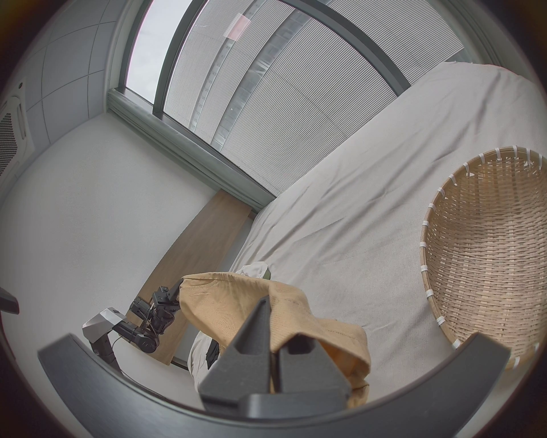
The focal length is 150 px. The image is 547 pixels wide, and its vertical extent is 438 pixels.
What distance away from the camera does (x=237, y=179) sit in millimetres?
1317

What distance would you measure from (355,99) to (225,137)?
1099 millimetres

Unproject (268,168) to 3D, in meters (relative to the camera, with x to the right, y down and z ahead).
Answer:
(-0.039, -0.461, 1.290)

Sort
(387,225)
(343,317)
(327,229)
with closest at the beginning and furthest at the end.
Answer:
(343,317), (387,225), (327,229)

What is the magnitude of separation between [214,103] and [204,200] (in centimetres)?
89.8

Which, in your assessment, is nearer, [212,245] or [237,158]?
[212,245]

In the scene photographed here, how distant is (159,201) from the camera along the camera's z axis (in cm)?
109.4

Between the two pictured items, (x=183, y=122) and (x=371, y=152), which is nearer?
(x=371, y=152)

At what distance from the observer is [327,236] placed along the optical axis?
43.8 centimetres

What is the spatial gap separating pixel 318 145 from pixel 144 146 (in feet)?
5.901

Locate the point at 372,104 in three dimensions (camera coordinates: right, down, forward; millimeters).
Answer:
(674, -776, 719)

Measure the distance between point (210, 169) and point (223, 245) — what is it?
27.87 inches

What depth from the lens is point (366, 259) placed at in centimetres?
28.0

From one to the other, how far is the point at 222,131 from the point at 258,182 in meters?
0.587

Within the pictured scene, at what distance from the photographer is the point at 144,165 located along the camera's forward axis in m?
1.127

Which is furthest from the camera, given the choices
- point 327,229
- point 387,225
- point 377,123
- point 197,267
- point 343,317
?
point 197,267

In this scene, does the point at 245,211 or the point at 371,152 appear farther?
the point at 245,211

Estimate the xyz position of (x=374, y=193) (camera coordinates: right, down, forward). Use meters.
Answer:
(0.289, -0.072, 0.366)

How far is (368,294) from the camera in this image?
9.02 inches

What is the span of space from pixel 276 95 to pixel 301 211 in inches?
34.33

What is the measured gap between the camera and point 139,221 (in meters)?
0.920

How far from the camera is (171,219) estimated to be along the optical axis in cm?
109.1

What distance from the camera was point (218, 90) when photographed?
3.028 ft
